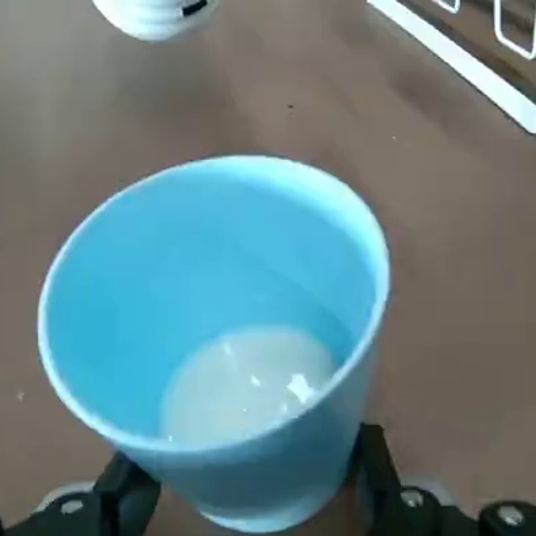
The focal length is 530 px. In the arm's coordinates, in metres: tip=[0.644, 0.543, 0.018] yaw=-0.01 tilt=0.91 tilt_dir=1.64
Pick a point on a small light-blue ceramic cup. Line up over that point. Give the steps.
Small light-blue ceramic cup: pixel (213, 337)
Where the gripper would land: (260, 443)
Gap right in the image ≈ -0.014 m
Gap up in the image ≈ 0.029 m
Image right, in the arm's axes = (cos(yaw), sin(yaw)) = (cos(-0.01), sin(-0.01)) = (1.000, -0.010)
Image up, in the arm's axes = (-sin(yaw), cos(yaw)) = (0.010, 1.000)
Move = gap right * image right + gap up * image up = -0.014 * (1.000, -0.010) + 0.029 * (0.010, 1.000) = (-0.014, 0.029) m
New position = tip + move = (0.644, 0.543) + (-0.014, 0.029) = (0.630, 0.572) m
Distance to move = sqrt((-0.014)^2 + 0.029^2) = 0.032 m
Lined up before the move (within 0.02 m)? 0.032 >= 0.02, so no
